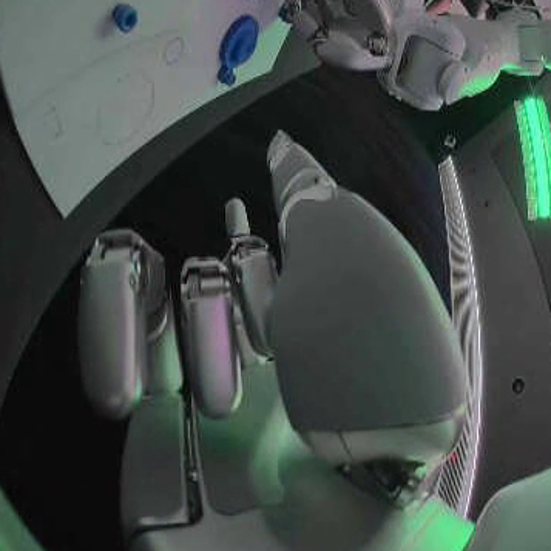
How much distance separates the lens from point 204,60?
17.9 cm

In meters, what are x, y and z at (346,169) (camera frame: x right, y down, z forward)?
(0.402, -0.482, 1.071)

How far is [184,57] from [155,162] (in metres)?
0.134

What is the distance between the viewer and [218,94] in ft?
0.833

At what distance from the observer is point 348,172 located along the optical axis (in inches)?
42.04

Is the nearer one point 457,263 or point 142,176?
point 142,176

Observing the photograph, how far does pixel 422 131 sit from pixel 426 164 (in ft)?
1.436

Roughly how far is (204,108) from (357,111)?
1.507 meters

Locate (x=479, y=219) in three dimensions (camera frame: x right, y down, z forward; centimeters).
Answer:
(176.0, -32.1, 122.8)

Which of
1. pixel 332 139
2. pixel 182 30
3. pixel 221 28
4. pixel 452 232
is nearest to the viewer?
pixel 182 30

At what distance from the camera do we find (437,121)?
1.715 metres

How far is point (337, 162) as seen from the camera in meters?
1.047

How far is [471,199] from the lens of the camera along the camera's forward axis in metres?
1.373

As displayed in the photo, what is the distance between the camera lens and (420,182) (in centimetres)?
154.0

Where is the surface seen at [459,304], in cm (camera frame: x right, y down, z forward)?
(131.0, 22.2, 114.1)

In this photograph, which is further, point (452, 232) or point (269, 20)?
point (452, 232)

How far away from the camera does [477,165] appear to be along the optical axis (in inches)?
55.70

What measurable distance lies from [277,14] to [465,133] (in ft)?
9.604

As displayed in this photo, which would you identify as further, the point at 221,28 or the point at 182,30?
the point at 221,28

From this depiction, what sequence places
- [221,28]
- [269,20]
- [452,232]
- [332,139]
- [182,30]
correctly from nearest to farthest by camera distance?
1. [182,30]
2. [221,28]
3. [269,20]
4. [332,139]
5. [452,232]

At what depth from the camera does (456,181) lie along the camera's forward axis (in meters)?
1.643

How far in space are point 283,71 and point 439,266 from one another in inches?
63.40

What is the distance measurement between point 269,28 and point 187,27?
16.3 centimetres
